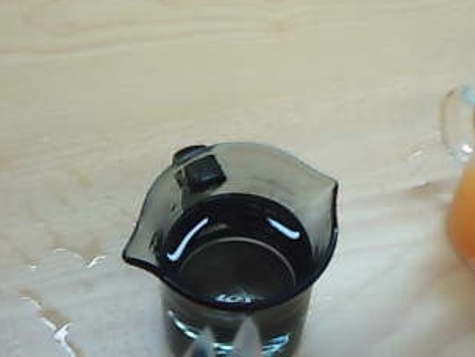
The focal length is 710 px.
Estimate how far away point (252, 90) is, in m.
0.33
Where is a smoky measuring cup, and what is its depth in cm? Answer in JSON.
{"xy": [232, 252], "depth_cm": 23.7}
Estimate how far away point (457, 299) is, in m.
0.27
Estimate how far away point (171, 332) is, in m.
0.25
